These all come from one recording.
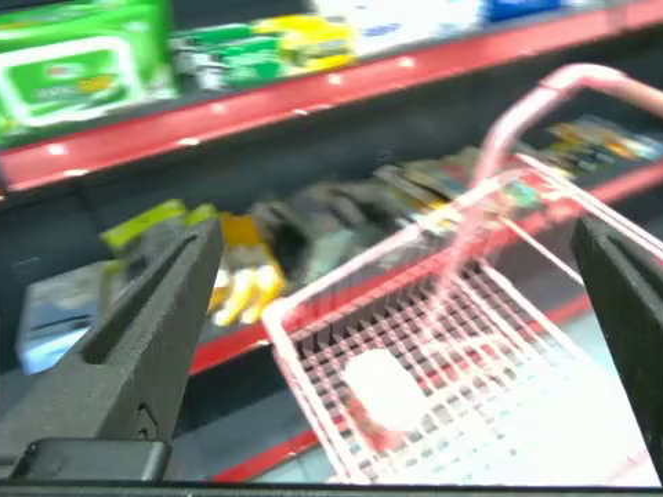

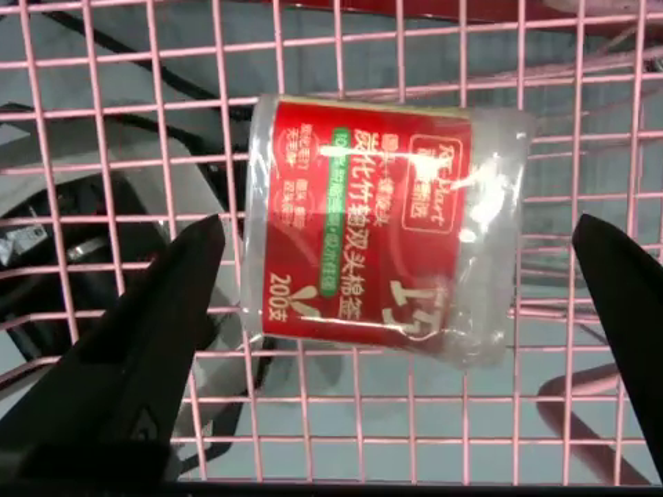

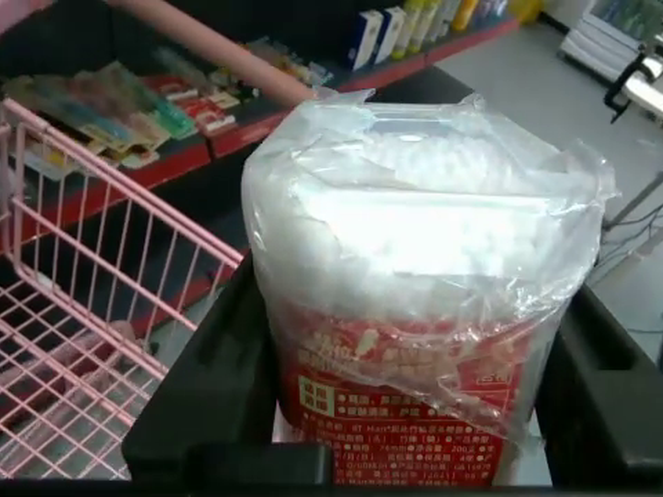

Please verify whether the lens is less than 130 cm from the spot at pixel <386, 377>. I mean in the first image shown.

yes

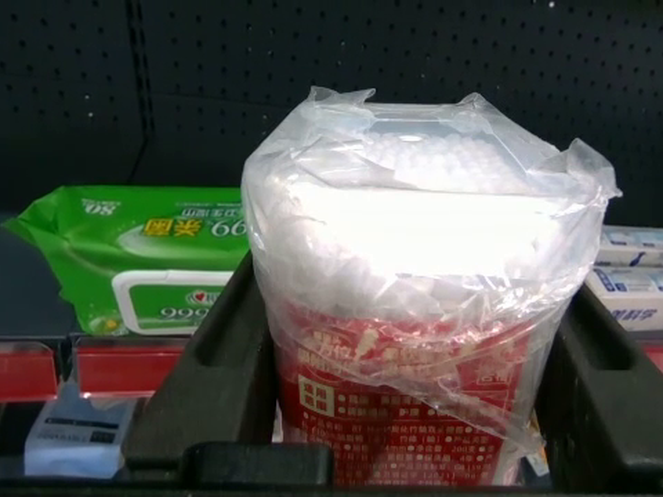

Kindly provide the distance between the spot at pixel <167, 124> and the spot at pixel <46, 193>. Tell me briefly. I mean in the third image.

24.2 cm

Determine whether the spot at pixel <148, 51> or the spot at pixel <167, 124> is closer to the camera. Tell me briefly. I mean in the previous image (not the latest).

The spot at pixel <167, 124>, I think.

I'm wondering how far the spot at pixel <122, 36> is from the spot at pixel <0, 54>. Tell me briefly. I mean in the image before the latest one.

Looks like 21.7 cm.

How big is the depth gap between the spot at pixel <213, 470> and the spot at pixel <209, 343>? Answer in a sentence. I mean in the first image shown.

I'd say 22.4 cm.

